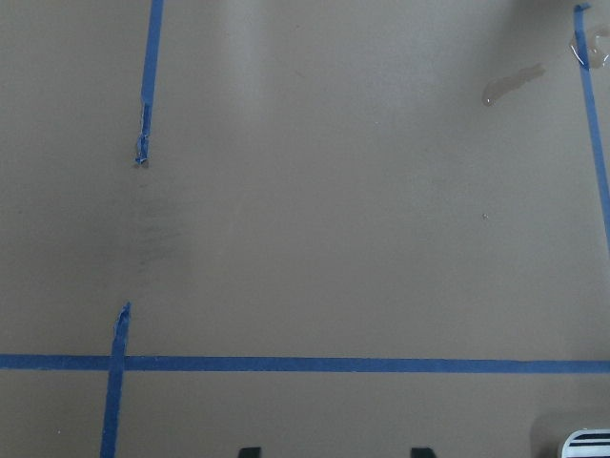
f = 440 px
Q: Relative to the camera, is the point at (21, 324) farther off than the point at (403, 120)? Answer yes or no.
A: no
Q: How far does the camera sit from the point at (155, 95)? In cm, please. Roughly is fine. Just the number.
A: 36
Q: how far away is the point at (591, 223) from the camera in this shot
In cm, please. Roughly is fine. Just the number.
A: 38
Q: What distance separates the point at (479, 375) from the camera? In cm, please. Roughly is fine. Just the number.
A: 34
